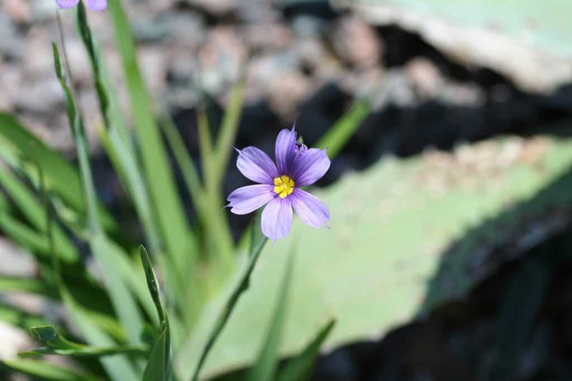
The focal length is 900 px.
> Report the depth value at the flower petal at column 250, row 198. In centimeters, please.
15.4
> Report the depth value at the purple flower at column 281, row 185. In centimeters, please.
15.7
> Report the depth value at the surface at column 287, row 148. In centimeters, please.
15.5
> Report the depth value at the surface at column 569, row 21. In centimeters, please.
20.9
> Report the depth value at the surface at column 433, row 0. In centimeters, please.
20.5
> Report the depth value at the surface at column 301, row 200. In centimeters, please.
15.3
